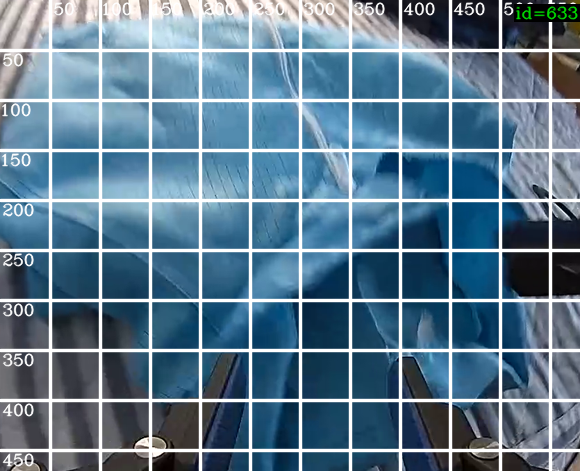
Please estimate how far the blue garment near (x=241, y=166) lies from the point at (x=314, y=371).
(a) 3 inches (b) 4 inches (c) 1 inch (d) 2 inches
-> b
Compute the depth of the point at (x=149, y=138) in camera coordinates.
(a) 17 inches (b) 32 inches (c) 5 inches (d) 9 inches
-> d
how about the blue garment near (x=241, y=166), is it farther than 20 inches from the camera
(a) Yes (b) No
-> b
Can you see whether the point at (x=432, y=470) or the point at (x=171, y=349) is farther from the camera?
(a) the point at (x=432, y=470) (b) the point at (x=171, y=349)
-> b
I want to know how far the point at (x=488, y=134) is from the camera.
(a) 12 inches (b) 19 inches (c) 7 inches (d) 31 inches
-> a
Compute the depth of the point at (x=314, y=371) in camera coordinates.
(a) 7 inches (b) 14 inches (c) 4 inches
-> a
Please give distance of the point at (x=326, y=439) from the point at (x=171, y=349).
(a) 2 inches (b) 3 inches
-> b
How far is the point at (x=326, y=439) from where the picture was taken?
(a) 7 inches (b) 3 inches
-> a
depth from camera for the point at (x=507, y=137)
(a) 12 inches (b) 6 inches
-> a
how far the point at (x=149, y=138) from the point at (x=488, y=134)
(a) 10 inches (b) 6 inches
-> a
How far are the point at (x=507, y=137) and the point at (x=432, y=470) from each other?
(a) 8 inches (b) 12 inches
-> b
